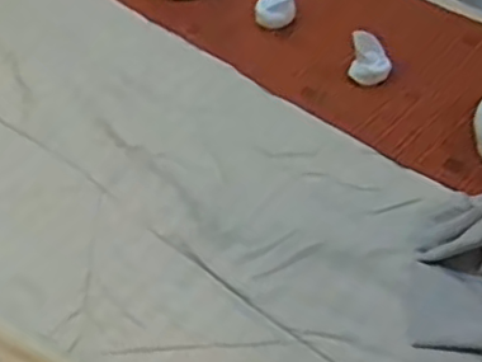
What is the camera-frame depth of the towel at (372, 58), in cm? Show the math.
Opposite edges: (367, 31), (367, 87)
Physical size across the view ≈ 9.1 cm
Size in pixels = 87 − 31 = 56 px
Focal length ≈ 780 px
Depth = focal length × physical size ÷ size in pixels = 780 × 9.1 ÷ 56 = 126.8 cm
